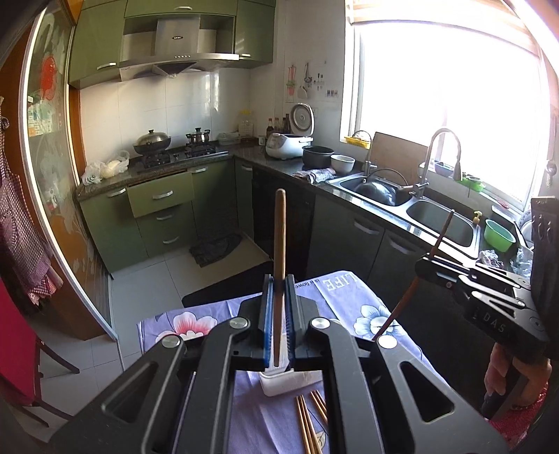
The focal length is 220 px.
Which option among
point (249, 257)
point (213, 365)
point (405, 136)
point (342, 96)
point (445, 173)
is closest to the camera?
point (213, 365)

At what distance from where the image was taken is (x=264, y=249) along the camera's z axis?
1719 mm

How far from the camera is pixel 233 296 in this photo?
1.421m

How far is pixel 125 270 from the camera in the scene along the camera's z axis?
1.490m

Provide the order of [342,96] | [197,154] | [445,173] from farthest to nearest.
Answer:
1. [197,154]
2. [342,96]
3. [445,173]

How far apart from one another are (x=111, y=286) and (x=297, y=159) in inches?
71.13

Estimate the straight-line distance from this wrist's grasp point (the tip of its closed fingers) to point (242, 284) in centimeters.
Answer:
145.4

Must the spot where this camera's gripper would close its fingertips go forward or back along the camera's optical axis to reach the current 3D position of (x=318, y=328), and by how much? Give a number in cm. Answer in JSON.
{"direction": "back", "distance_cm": 5.4}

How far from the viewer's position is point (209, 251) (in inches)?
71.09

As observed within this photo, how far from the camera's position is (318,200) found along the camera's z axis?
41.35 inches

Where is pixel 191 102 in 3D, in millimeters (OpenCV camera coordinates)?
(-816, -1200, 1662)

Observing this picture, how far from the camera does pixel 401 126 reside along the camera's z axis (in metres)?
1.131

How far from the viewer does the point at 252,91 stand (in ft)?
6.262

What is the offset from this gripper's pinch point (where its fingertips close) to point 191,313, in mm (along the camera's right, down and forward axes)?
(-217, 179, 355)

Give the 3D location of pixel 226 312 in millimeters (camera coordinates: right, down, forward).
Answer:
(-126, 207, 498)

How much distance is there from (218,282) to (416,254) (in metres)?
1.318

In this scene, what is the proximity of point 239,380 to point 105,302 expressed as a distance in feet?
4.424

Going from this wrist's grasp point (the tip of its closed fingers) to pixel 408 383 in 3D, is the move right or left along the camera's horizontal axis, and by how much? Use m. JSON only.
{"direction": "right", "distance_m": 0.046}

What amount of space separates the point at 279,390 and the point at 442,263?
0.330 metres

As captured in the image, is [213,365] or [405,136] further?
[405,136]

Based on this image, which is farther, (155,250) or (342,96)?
(155,250)

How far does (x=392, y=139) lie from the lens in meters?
1.135

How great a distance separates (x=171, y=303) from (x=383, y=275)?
1.334m

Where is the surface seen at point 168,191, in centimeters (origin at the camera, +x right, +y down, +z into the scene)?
(-74.5, -25.8, 132.4)

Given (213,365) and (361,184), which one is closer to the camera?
(213,365)

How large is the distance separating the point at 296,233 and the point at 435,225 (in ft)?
2.672

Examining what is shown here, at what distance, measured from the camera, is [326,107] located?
4.679 feet
